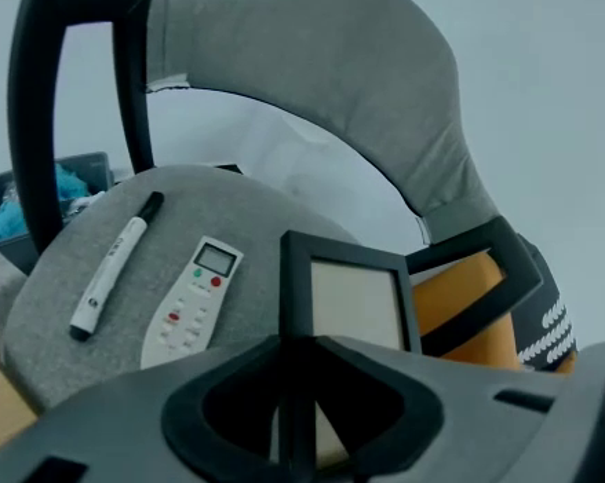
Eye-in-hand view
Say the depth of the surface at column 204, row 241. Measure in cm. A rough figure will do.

18 cm.

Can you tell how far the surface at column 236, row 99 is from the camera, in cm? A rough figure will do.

57 cm.

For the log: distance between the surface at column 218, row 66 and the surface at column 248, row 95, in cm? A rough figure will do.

7 cm.

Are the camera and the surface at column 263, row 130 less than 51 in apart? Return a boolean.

True

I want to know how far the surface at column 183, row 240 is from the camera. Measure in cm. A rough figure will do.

18 cm.

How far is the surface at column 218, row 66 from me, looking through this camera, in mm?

200 mm.

